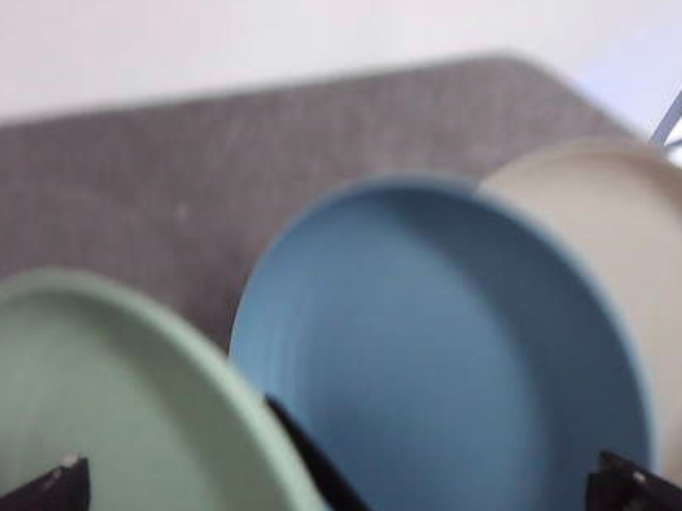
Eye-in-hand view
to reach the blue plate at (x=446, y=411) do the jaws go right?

Yes.

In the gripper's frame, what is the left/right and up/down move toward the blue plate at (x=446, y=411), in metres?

0.045 right; 0.073 down

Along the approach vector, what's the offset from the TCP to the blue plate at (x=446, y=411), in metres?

0.173

